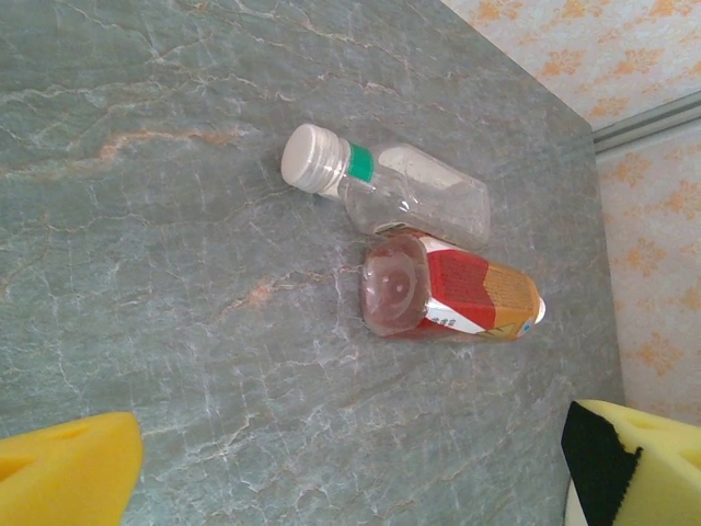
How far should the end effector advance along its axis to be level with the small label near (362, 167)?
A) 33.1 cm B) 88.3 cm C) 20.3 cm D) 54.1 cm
C
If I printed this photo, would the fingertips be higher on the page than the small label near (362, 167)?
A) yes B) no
B
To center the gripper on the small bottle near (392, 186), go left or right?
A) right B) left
A
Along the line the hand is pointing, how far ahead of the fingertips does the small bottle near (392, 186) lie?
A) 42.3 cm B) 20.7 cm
B
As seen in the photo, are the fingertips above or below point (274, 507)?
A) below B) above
B
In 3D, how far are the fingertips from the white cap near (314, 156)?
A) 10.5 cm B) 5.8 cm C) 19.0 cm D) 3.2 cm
C
